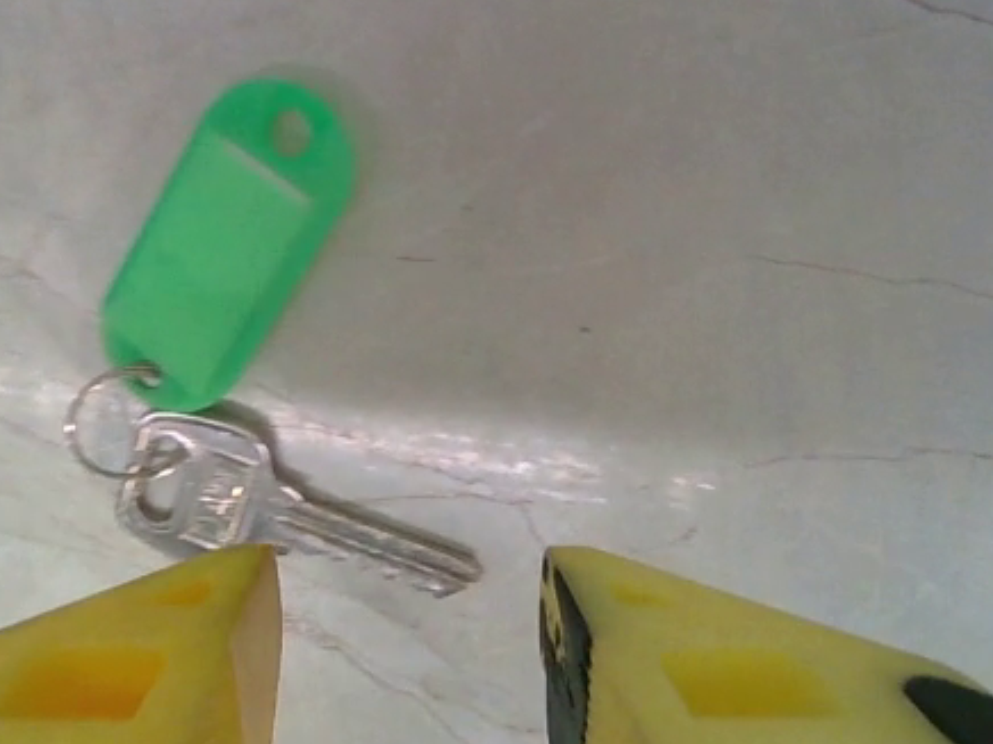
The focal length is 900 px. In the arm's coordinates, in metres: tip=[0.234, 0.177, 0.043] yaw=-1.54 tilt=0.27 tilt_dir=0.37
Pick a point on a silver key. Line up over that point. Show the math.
Silver key: pixel (274, 513)
Spot straight below the gripper: (429, 455)
Offset right in the picture ≈ -0.023 m
Offset up in the picture ≈ -0.010 m
Picture right, in the arm's axes = (cos(yaw), sin(yaw)) = (cos(-1.54), sin(-1.54)) = (0.031, -1.000)
Picture up, in the arm's axes = (-sin(yaw), cos(yaw)) = (1.000, 0.031)
Move = offset right · picture right + offset up · picture up = -0.023 · (0.031, -1.000) + (-0.010) · (1.000, 0.031) = (-0.011, 0.023) m
New position = tip + move = (0.234, 0.177) + (-0.011, 0.023) = (0.223, 0.200) m
Distance to move = √((-0.011)² + 0.023²) = 0.025 m
Lined up already (within 0.02 m)? 0.025 ≥ 0.02, so no
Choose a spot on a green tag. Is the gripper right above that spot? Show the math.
Green tag: pixel (233, 240)
Spot straight below the gripper: (429, 455)
Offset right in the picture ≈ -0.026 m
Offset up in the picture ≈ 0.031 m
Picture right, in the arm's axes = (cos(yaw), sin(yaw)) = (cos(-1.54), sin(-1.54)) = (0.031, -1.000)
Picture up, in the arm's axes = (-sin(yaw), cos(yaw)) = (1.000, 0.031)
Move = offset right · picture right + offset up · picture up = -0.026 · (0.031, -1.000) + 0.031 · (1.000, 0.031) = (0.030, 0.027) m
New position = tip + move = (0.234, 0.177) + (0.030, 0.027) = (0.264, 0.204) m
Distance to move = √(0.030² + 0.027²) = 0.040 m
Lined up (within 0.02 m)? 0.040 ≥ 0.02, so no
